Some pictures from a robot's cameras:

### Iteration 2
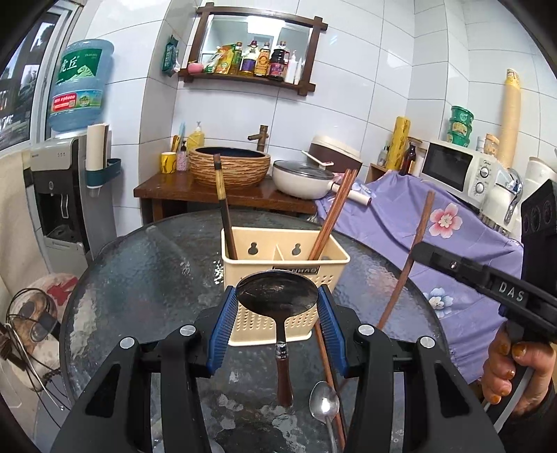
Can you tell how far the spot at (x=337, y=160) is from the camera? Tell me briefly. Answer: Looks like 1.024 m.
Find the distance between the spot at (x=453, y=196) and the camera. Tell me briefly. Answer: Somewhere near 0.715 m.
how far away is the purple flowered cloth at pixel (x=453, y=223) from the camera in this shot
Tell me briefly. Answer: 0.651 m or so.

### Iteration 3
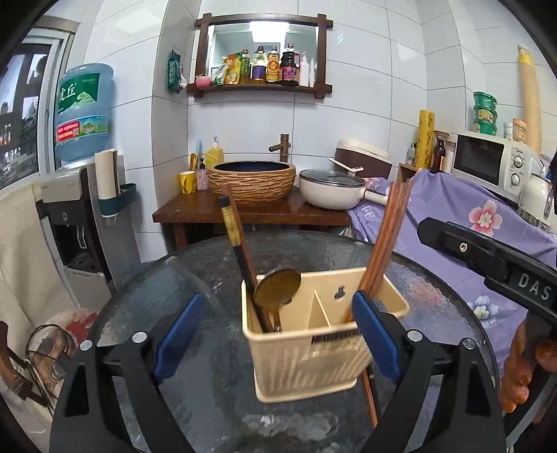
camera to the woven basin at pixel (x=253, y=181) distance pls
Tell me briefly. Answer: That's 0.760 m.
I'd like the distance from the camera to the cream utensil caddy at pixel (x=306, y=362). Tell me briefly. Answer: Close to 0.161 m.
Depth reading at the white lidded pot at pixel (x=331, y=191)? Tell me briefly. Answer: It's 0.773 m away.

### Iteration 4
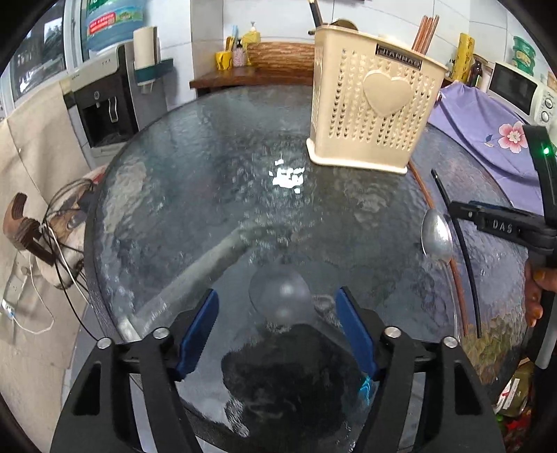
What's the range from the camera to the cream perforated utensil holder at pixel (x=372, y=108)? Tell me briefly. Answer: It's 0.174 m away.
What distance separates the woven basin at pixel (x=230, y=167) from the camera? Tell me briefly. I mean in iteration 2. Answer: Close to 0.801 m.
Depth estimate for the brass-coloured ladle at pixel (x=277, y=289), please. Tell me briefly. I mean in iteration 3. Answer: Roughly 0.187 m.
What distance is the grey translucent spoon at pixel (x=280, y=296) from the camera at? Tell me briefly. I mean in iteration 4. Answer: It's roughly 0.137 m from the lens.
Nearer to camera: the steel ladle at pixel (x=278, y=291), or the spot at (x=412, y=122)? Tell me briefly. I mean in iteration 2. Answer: That would be the steel ladle at pixel (x=278, y=291).
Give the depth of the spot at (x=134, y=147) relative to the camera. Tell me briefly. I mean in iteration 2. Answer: Maybe 0.712 m.
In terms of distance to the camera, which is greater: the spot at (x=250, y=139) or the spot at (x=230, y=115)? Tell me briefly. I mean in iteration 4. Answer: My answer is the spot at (x=230, y=115).
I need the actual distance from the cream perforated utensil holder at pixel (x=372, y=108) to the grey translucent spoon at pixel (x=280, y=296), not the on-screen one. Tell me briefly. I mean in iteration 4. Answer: Looks like 0.197 m.
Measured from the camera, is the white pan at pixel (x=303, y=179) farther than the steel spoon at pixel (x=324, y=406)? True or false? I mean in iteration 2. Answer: True.
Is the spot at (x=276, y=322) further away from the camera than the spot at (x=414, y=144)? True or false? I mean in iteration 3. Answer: False.
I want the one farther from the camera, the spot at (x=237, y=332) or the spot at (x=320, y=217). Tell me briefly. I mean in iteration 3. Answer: The spot at (x=320, y=217), it's more distant.
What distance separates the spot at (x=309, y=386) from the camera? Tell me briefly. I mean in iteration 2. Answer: 0.233 m or so.
